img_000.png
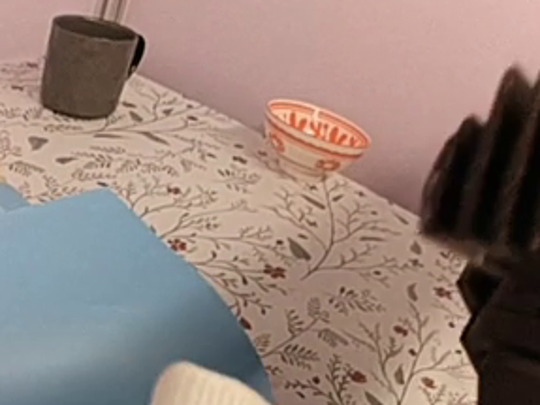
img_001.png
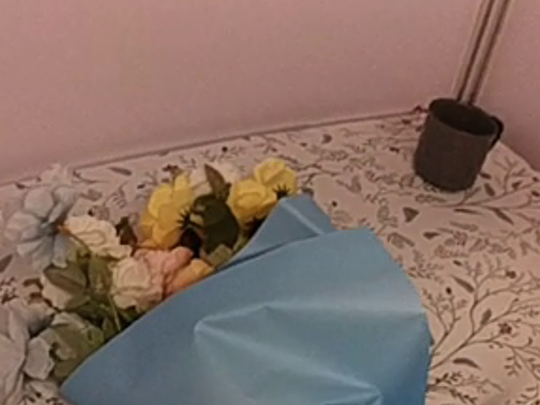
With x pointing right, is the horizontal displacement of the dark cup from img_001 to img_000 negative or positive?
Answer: negative
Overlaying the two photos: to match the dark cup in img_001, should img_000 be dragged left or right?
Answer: right
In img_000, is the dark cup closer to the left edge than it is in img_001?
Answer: yes
